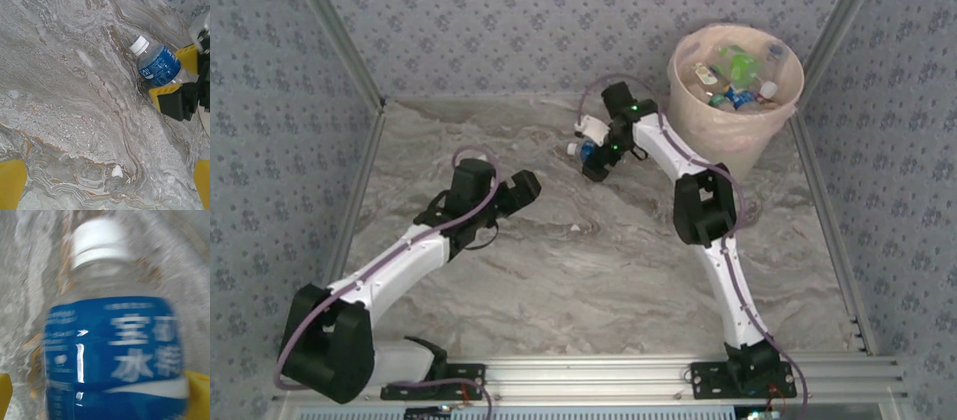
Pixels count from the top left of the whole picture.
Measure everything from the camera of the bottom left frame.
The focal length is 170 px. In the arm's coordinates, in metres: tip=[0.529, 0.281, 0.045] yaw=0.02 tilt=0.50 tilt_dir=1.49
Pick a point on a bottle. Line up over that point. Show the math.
Bottle: pixel (116, 354)
Going straight down, the gripper lands at: (92, 379)
Offset right in the picture ≈ 0.006 m
Offset up in the picture ≈ 0.020 m
Picture right, in the arm's axes = (cos(yaw), sin(yaw)) = (cos(0.02), sin(0.02)) = (1.000, 0.020)
Picture up, in the arm's axes = (-sin(yaw), cos(yaw)) = (-0.020, 1.000)
Move = offset right * picture right + offset up * picture up = 0.006 * (1.000, 0.020) + 0.020 * (-0.020, 1.000) = (0.006, 0.020) m
New position = tip + move = (0.529, 0.281) + (0.006, 0.020) = (0.535, 0.301) m
Length of the move = sqrt(0.006^2 + 0.020^2) = 0.021 m
Lined up already (within 0.02 m)? 0.021 >= 0.02, so no
